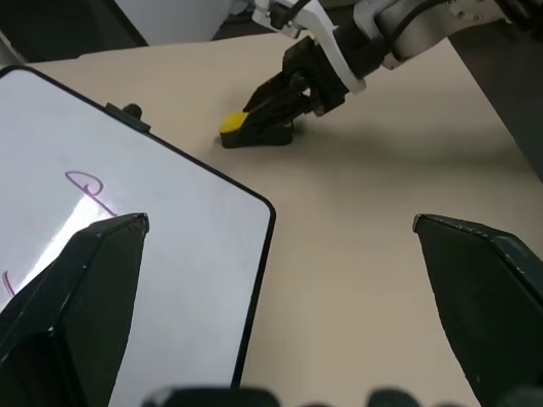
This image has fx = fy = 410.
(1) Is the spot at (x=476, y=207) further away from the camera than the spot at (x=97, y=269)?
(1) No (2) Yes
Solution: 2
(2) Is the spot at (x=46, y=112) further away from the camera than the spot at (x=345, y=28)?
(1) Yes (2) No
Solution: 2
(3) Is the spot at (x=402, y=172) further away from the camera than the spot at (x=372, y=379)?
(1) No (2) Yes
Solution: 2
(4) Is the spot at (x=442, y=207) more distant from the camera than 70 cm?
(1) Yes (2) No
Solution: 2
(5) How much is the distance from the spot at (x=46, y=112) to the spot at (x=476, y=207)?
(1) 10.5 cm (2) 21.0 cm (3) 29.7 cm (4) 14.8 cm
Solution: 3
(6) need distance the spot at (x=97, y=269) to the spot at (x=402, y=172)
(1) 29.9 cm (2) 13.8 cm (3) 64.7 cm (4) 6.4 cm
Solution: 1
